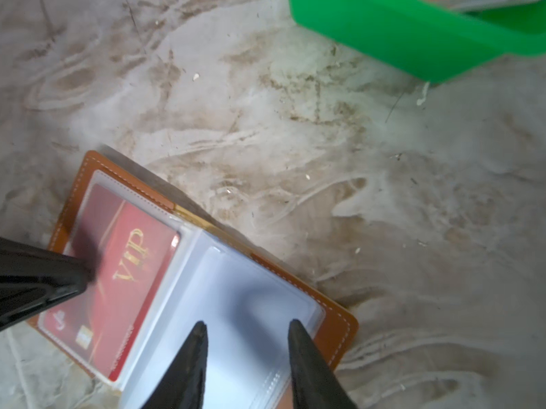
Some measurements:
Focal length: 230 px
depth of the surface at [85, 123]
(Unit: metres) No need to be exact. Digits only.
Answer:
0.12
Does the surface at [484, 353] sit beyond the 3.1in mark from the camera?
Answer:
Yep.
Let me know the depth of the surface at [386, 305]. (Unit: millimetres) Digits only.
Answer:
114
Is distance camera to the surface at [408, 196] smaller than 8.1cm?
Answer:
Nope.
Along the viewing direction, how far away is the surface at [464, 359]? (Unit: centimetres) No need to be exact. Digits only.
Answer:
11
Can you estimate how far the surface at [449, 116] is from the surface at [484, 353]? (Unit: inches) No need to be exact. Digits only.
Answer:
4
